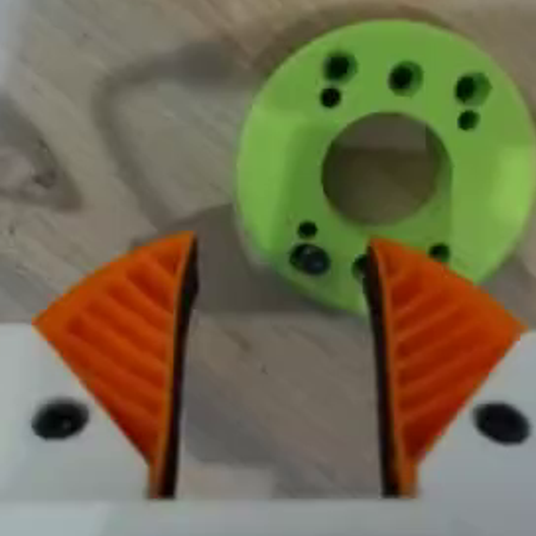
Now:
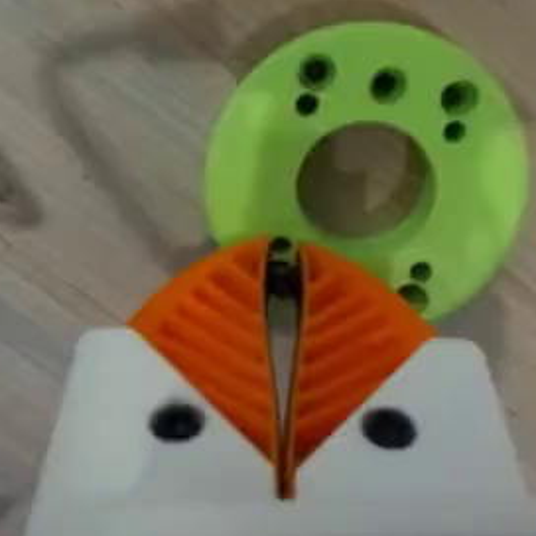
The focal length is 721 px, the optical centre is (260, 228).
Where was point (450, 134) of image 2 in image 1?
[464, 123]
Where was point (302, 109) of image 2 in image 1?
[326, 102]
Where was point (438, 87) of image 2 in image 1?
[452, 79]
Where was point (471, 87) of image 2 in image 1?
[484, 79]
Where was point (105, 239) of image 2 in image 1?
[138, 223]
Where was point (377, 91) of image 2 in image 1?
[395, 84]
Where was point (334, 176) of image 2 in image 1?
[355, 164]
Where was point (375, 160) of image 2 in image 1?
[394, 148]
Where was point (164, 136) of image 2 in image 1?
[196, 128]
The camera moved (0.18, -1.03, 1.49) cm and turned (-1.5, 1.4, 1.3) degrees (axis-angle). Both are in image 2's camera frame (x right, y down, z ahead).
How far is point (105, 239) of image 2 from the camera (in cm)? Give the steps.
Match in image 1: (138, 223)
Lens distortion: small
With the camera's turn undone = (138, 223) rotated by (1.5, -1.4, -1.3) degrees = (119, 207)
Parallax in y = 207 - 239 = -32 px
Pixels from centre = 207 - 228 = -21 px
Depth = (focal length × move down - pixels from centre × move ahead) / parallax = (721 × (-1.03) - (-21) × 1.49) / (-32) = (-742.63 - (-31.29)) / (-32) = -711.34 / (-32) = 22.2 cm
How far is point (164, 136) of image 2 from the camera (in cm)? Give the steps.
Match in image 1: (196, 128)
Lens distortion: small
With the camera's turn undone = (196, 128) rotated by (1.5, -1.4, -1.3) degrees = (175, 110)
Parallax in y = 110 - 136 = -26 px
Pixels from centre = 110 - 228 = -118 px
Depth = (focal length × move down - pixels from centre × move ahead) / parallax = (721 × (-1.03) - (-118) × 1.49) / (-26) = (-742.63 - (-175.82)) / (-26) = -566.81 / (-26) = 21.8 cm
